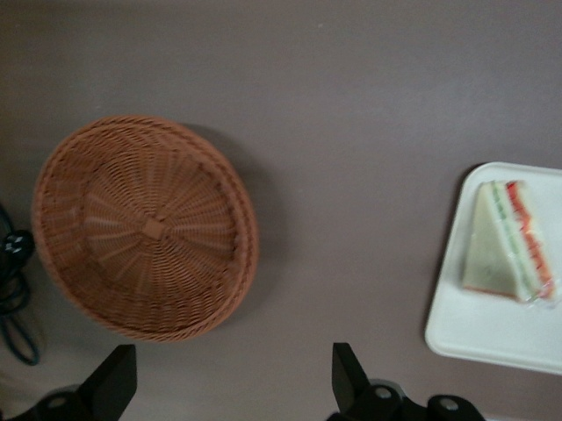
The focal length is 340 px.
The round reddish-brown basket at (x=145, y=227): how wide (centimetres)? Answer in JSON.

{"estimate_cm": 27.3}

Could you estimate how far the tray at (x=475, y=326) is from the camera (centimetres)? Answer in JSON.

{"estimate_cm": 41.8}

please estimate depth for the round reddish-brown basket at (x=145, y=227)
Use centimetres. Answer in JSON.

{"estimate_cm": 42.9}

